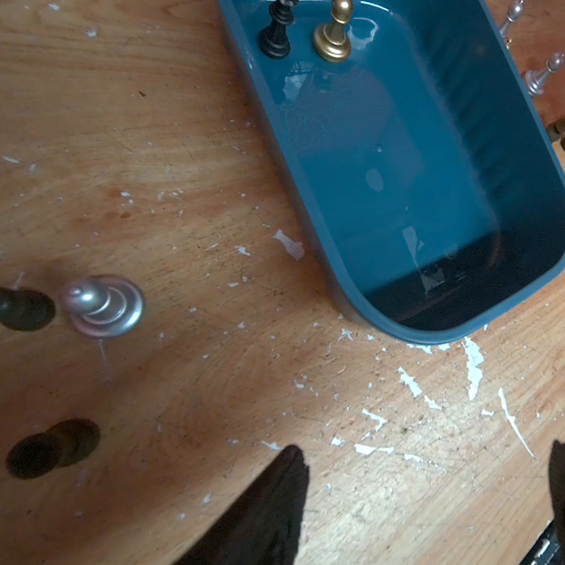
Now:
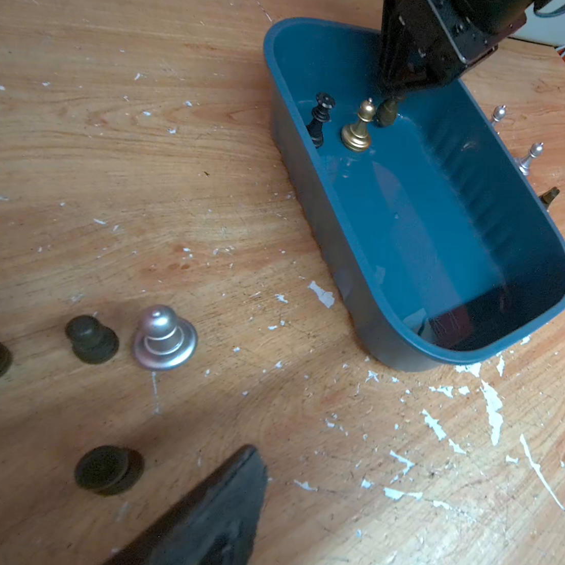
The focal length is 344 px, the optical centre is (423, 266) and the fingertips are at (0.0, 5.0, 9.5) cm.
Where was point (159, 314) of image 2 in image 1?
[83, 290]
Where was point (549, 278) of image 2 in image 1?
[548, 237]
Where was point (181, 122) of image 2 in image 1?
[103, 19]
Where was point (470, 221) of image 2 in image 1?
[467, 154]
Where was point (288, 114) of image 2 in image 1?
[228, 25]
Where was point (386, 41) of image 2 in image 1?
out of view
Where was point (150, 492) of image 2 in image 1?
[108, 459]
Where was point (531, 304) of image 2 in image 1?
[524, 265]
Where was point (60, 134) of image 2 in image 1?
out of view
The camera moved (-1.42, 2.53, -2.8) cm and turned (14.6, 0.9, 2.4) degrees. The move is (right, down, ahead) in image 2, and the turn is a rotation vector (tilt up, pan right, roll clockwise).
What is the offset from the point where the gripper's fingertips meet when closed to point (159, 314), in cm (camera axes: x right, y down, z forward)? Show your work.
In image 1: (83, 290)
Lens distortion: small
With the camera's turn undone = (83, 290) rotated by (-14.6, -0.9, -2.4) degrees = (55, 399)
Parallax in x = 55 - 159 = -104 px
Pixels from centre = 55 - 423 = -368 px
Depth = (focal length × move right - pixels from centre × move ahead) / parallax = (344 × (-1.42) - (-368) × (-2.8)) / (-104) = (-488.48 - 1030.4) / (-104) = -1518.88 / (-104) = 14.6 cm
Right of the camera ≈ -11.3 cm
Down from the camera ≈ 1.9 cm
Offset = (right, down, depth) - fingertips = (-11.3, 1.9, 14.6) - (0.0, 5.0, 9.5) = (-11.3, -3.1, 5.1) cm
Would closing now pinch that exact spot? no
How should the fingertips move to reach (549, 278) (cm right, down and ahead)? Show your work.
In image 1: (548, 237)
Lens distortion: small, but non-square pixels can throw off triangulation
Estimated depth ≈ 25.7 cm
Right of the camera = (x - centre x) × depth / focal length = (549 - 423) × 25.7 / 344 = 9.4 cm
Down from the camera = (y - centre y) × depth / focal length = (278 - 266) × 25.7 / 344 = 0.9 cm
Offset = (right, down, depth) - fingertips = (9.4, 0.9, 25.7) - (0.0, 5.0, 9.5) = (9.4, -4.1, 16.2) cm
Would closing now pinch that exact spot? no
